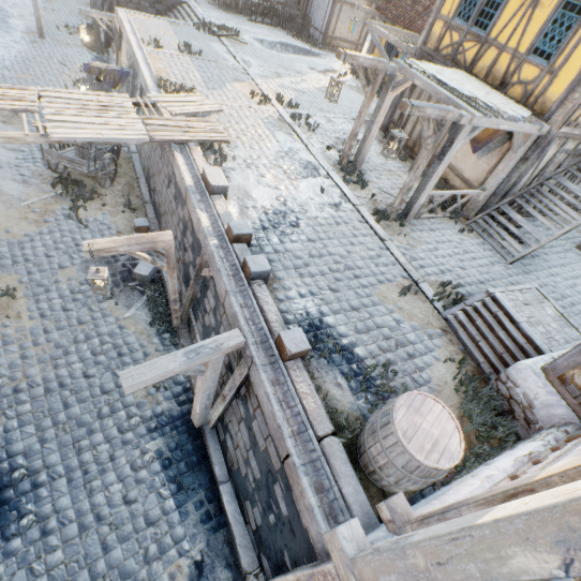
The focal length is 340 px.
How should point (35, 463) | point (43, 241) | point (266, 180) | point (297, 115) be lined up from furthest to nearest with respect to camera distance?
point (297, 115) > point (43, 241) > point (266, 180) > point (35, 463)

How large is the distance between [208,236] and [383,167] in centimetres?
736

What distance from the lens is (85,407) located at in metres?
7.37

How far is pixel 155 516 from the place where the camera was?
253 inches

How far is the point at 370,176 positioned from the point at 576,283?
266 inches

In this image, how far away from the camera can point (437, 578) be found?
2194 millimetres

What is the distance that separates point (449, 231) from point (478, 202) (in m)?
1.51

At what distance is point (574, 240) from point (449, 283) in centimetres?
763

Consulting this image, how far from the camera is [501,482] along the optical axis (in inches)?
157

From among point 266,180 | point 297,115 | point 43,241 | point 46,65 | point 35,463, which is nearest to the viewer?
point 35,463

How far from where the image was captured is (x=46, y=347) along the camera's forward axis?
26.1ft

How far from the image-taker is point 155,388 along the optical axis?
8.02 meters

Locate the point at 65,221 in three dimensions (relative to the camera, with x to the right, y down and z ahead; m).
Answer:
(-6.88, -2.14, 10.55)

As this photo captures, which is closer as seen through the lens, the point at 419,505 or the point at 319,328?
the point at 419,505

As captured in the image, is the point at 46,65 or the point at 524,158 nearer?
the point at 524,158

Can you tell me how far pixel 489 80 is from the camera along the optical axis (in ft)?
32.2

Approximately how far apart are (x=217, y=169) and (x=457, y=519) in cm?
763

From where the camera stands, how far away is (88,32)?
20295 mm

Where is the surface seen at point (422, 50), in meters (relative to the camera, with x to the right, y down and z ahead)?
(4.57, -8.29, 11.53)

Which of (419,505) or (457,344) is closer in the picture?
(419,505)

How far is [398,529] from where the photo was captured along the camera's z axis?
135 inches

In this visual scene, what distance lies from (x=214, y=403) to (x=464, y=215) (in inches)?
361

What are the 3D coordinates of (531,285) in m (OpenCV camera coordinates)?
(5.38, -0.12, 7.59)
